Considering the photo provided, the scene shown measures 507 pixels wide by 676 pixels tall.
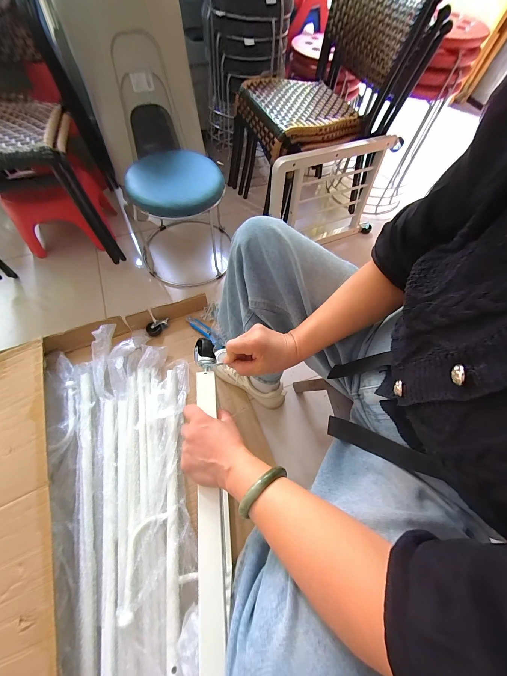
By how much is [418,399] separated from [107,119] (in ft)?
4.187

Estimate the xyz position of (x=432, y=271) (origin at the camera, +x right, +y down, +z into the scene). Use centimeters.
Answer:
(17.8, -6.6, 25.2)

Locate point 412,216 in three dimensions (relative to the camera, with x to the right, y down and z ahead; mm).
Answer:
(175, -134, 279)

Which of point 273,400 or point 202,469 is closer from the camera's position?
point 202,469

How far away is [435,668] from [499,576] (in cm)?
6.0

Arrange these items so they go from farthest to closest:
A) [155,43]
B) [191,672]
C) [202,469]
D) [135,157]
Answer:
[135,157]
[155,43]
[191,672]
[202,469]

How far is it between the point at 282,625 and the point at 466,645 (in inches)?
5.80

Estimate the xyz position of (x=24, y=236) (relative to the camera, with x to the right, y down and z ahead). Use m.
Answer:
(-0.813, -0.359, 0.898)

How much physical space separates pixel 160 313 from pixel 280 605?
746 mm

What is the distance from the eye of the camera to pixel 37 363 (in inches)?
26.61

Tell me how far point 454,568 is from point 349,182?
134.8 cm

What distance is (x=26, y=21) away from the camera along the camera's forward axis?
0.644 m

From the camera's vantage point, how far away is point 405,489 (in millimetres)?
309

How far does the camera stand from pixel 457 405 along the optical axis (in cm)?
20.1

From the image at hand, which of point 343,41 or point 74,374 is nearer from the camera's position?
point 74,374

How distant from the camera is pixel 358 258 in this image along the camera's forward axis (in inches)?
43.47

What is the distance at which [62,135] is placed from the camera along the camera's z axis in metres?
0.694

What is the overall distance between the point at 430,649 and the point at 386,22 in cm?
117.7

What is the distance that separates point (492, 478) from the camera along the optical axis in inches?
7.02

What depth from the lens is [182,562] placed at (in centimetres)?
55.1

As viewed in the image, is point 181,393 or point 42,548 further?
point 181,393

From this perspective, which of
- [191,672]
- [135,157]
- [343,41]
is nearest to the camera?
[191,672]

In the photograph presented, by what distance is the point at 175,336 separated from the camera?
83.1cm
